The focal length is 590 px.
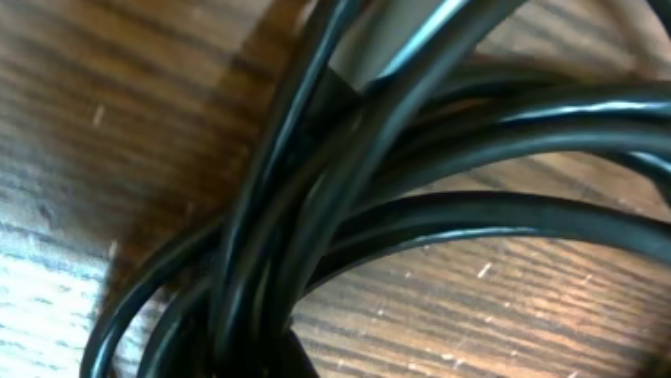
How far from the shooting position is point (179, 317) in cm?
9.4

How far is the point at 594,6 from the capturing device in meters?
0.092

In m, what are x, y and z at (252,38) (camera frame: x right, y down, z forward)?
(-0.012, -0.022, 0.082)

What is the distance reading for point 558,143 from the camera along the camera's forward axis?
8.9 cm

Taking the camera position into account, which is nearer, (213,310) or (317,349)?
(213,310)

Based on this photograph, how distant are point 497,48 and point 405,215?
29 millimetres

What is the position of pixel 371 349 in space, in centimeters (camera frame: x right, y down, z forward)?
(0.6, 3.0, 11.4)

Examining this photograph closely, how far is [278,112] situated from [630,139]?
0.166 ft

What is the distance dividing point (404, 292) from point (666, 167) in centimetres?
4.6

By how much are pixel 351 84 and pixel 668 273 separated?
7.7cm

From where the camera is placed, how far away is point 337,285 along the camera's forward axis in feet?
0.344

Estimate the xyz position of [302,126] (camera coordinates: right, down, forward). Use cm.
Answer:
(-0.5, -0.9, 8.5)

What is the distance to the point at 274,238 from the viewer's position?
0.280 feet

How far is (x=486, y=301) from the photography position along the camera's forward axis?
114mm

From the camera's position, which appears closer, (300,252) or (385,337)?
(300,252)

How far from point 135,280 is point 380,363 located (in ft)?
0.164

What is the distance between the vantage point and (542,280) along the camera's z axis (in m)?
0.115

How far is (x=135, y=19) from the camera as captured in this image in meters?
0.077

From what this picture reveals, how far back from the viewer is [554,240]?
0.111m
